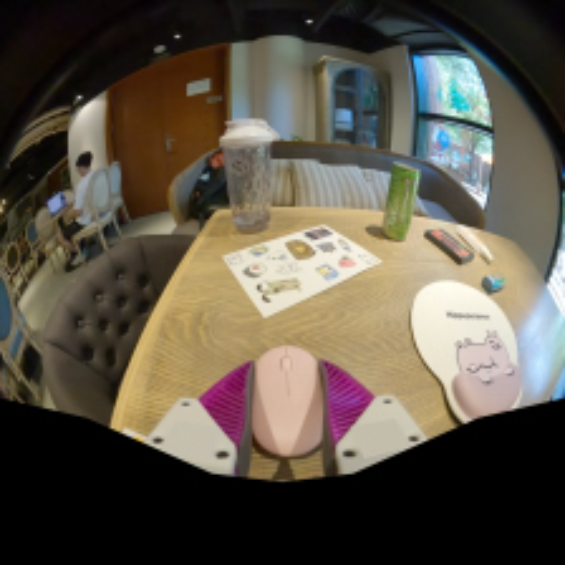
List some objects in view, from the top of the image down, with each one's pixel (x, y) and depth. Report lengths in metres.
- clear plastic tumbler: [245, 145], 0.299 m
- white chair: [114, 172], 1.905 m
- green can: [404, 180], 0.316 m
- striped pillow: [377, 180], 1.140 m
- striped pillow: [316, 185], 1.059 m
- striped pillow: [283, 192], 1.127 m
- sticker sheet: [288, 271], 0.318 m

